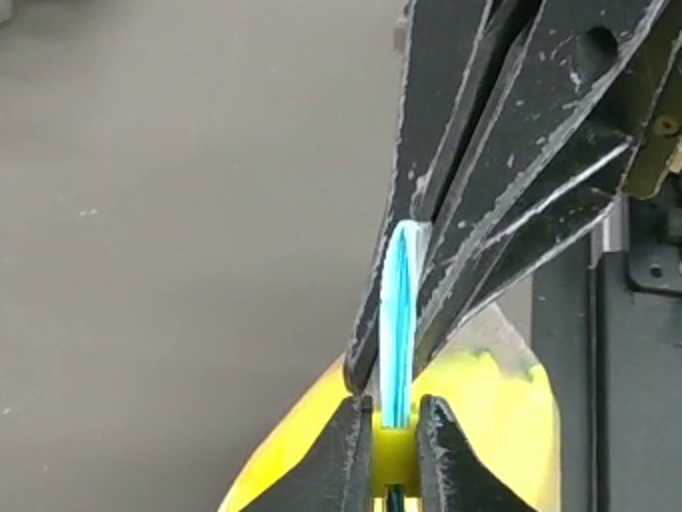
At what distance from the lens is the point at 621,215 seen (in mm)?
434

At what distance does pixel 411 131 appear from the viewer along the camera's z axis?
0.482 feet

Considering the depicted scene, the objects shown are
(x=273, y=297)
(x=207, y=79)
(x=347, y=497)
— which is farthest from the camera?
(x=207, y=79)

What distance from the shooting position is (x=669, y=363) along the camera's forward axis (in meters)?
0.396

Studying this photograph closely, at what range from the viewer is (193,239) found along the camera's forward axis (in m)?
0.421

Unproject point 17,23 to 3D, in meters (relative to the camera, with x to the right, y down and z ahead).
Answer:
(-0.187, -0.134, 0.476)

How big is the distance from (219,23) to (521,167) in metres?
0.378

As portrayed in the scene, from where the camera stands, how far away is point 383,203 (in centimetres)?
43.5

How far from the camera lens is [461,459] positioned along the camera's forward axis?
10.8cm

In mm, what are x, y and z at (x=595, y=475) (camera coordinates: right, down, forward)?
(128, 110, 379)

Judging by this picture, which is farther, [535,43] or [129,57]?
[129,57]

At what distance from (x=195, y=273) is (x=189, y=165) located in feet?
0.214

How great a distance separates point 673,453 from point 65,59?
39.7 centimetres

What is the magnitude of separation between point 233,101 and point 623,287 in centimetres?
24.2

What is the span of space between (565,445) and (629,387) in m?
0.045

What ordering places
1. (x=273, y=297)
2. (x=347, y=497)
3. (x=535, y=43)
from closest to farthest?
(x=347, y=497) → (x=535, y=43) → (x=273, y=297)

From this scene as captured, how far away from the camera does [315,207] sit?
0.432 meters

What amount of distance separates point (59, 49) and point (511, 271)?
37.3 centimetres

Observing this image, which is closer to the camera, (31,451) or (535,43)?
(535,43)

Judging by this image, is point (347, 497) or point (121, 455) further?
point (121, 455)

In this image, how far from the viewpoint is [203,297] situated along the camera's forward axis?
40.7cm

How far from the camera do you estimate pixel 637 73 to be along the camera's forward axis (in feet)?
0.497

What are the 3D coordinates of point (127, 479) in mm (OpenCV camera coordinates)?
(-100, 105, 366)
